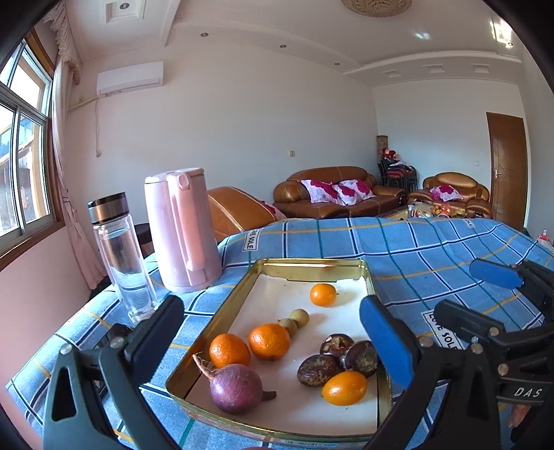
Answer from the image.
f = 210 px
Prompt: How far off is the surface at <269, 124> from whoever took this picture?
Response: 2.60 m

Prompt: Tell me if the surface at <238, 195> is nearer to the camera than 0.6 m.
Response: No

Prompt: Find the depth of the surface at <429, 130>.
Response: 2.87 m

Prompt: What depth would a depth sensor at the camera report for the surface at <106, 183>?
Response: 1.74 m

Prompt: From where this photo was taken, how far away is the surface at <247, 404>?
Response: 0.14 m

